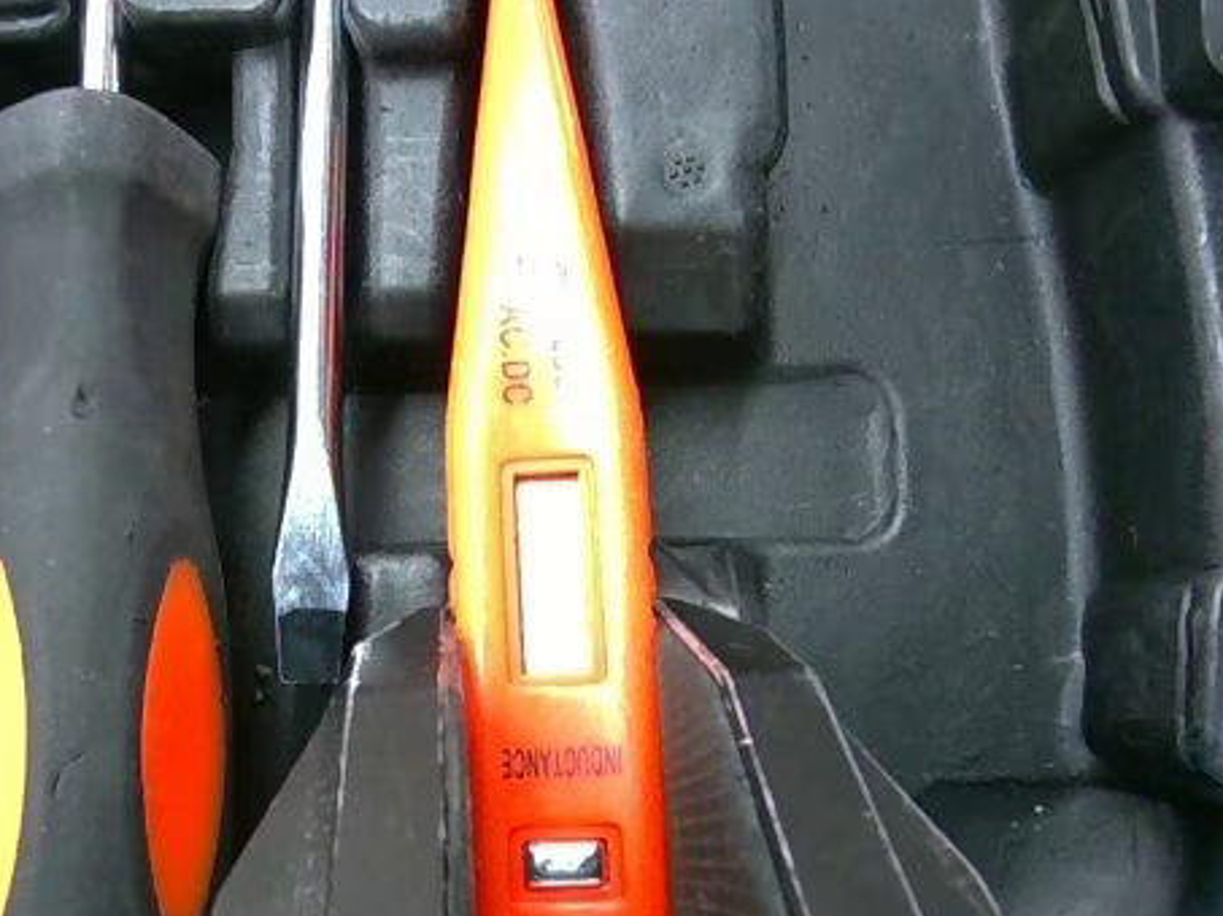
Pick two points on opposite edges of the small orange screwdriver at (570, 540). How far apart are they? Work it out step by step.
Real span: about 1.8 cm
Endpoints: (451, 547), (648, 536)
Span in the image = sqrt((648 - 451)^2 + (547 - 536)^2) = 197 px
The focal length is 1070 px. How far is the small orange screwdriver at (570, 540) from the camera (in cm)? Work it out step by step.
Depth = focal length * real span / span in the image = 1070 * 1.8 / 197 = 9.8 cm
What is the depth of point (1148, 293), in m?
0.106
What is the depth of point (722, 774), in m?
0.074
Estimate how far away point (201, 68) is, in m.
0.109
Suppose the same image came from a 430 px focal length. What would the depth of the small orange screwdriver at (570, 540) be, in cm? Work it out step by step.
Depth = focal length * real span / span in the image = 430 * 1.8 / 197 = 3.9 cm
